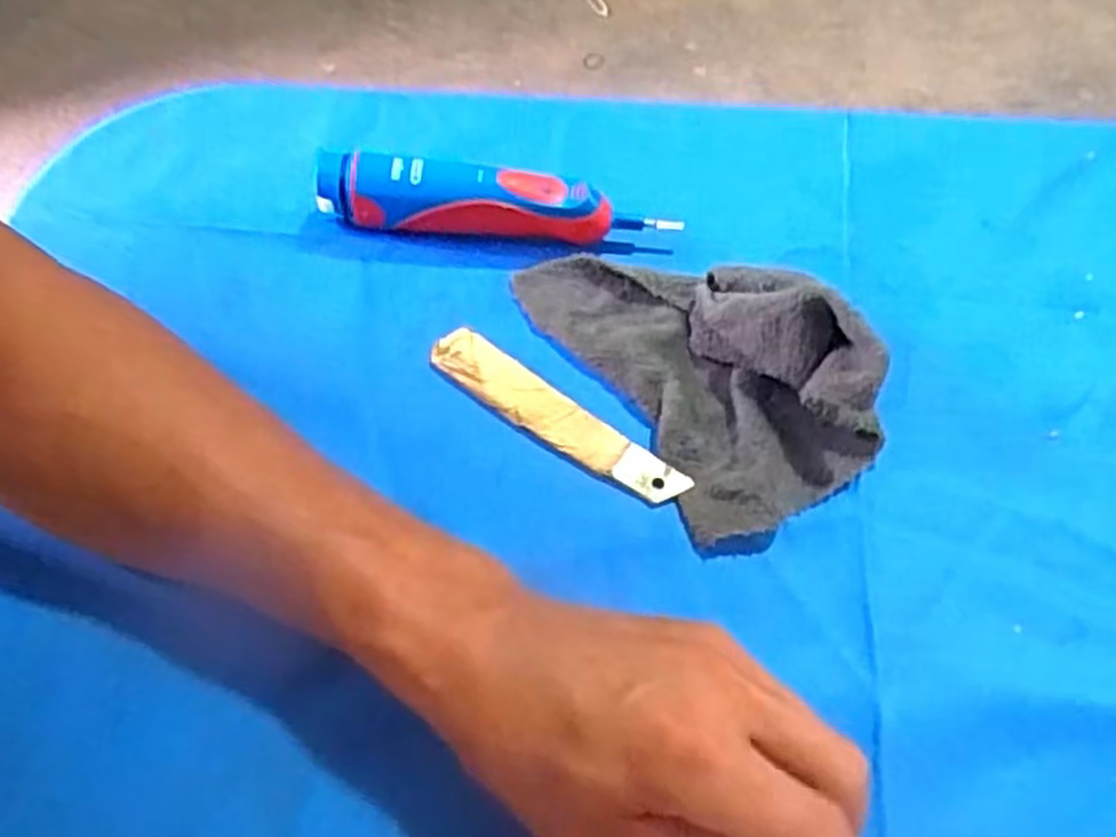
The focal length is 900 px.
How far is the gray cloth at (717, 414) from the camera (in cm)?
37.0
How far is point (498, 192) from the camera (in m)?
0.392
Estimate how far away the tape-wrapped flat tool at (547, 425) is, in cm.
37.6
